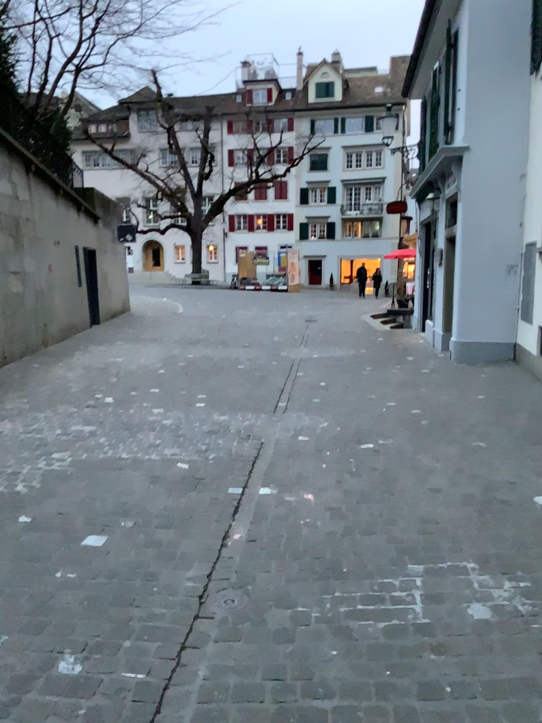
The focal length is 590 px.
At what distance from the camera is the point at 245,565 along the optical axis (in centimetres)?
274

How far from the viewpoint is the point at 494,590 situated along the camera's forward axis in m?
2.37

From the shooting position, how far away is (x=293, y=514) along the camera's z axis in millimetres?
3291

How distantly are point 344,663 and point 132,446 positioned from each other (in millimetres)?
2819

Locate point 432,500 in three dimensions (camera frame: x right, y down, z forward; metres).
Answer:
(0.92, 0.83, 3.34)

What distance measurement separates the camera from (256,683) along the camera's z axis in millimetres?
1935

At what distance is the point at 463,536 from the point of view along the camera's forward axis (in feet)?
9.37

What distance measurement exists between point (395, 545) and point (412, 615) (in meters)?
0.59

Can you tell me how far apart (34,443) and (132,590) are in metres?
2.40

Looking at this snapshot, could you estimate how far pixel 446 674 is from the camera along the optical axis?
192cm

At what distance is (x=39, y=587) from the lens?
2518 millimetres

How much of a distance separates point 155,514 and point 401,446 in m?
1.92

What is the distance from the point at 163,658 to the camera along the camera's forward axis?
2082 mm

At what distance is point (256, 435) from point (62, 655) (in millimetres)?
2823

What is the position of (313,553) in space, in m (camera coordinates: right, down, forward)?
(0.21, 0.95, 2.81)

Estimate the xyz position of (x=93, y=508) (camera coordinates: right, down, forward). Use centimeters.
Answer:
(-101, 88, 336)

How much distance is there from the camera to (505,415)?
486cm
